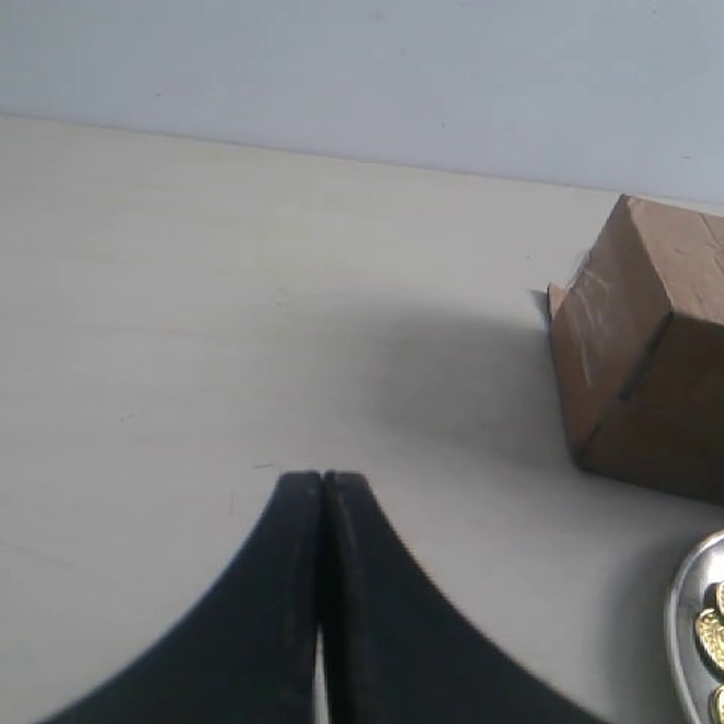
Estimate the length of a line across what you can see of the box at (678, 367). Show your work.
True size: about 16.0 cm
Edges: (678, 208), (678, 492)
Size in the image = 492 - 208 = 284 px
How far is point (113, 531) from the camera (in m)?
0.318
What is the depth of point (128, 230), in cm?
52.1
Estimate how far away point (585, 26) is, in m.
0.639
